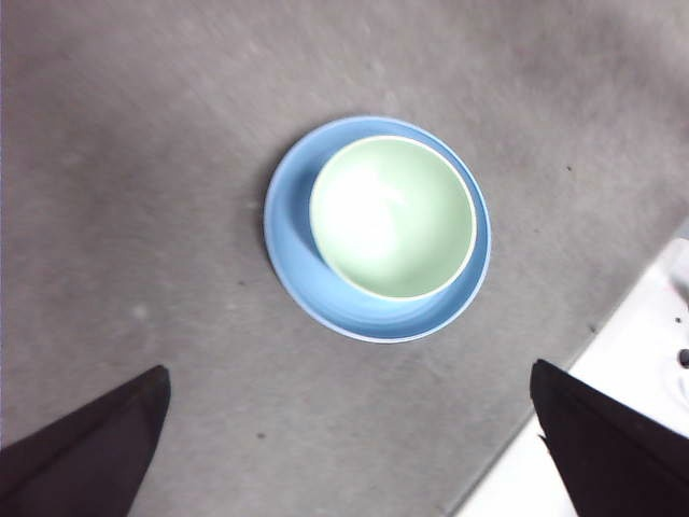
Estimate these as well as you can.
true width of the blue plate at (357, 315) (m):
0.20
